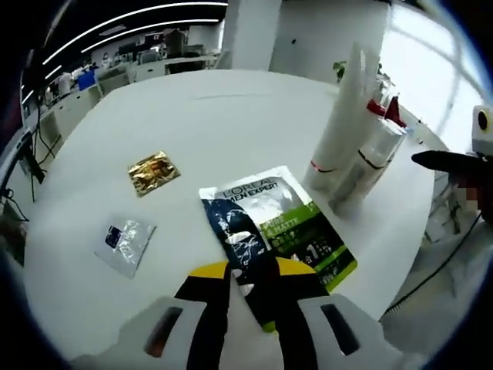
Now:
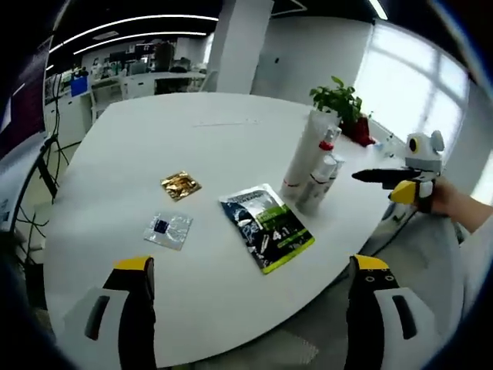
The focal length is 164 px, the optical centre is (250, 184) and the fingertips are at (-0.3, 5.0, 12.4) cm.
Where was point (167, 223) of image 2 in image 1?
[120, 233]
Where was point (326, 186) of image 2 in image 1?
[380, 174]
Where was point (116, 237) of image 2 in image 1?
[71, 245]
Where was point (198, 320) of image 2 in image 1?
out of view
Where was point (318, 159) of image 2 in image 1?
[370, 129]
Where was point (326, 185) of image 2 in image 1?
[380, 171]
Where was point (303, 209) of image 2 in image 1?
[341, 210]
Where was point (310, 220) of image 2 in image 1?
[350, 228]
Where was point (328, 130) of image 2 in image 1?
[379, 83]
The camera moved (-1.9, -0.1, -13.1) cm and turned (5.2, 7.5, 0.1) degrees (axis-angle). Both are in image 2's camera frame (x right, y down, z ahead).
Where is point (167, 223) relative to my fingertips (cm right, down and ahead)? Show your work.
In image 1: (120, 233)
Lens distortion: too large to triangulate
Depth ≈ 23.9 cm
Right of the camera ≈ -13.5 cm
Down from the camera ≈ 6.4 cm
Offset = (right, down, depth) - fingertips = (-13.5, 6.4, 23.9) - (-0.3, 5.0, 12.4) = (-13.2, 1.4, 11.5) cm
Between the fingers? no
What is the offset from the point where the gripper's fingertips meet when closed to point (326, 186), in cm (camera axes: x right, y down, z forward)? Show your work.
In image 1: (380, 174)
Lens distortion: too large to triangulate
Depth ≈ 30.1 cm
Right of the camera ≈ 15.3 cm
Down from the camera ≈ 0.4 cm
Offset = (right, down, depth) - fingertips = (15.3, 0.4, 30.1) - (-0.3, 5.0, 12.4) = (15.6, -4.6, 17.7) cm
Between the fingers? no
